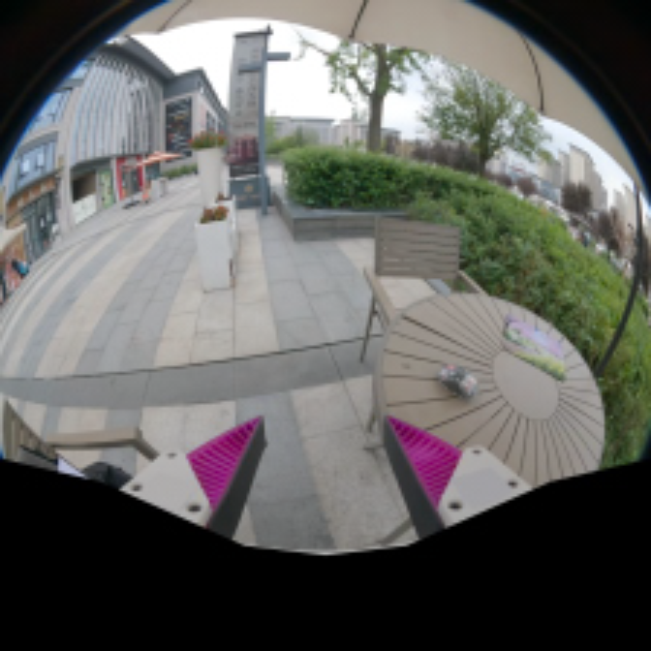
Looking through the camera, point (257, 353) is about 1.70 meters away.
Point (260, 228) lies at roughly 3.83 meters from the camera.
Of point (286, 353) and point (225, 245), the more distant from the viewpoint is point (225, 245).
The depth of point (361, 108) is 3.97 meters.
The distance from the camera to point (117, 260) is 2.95 meters.
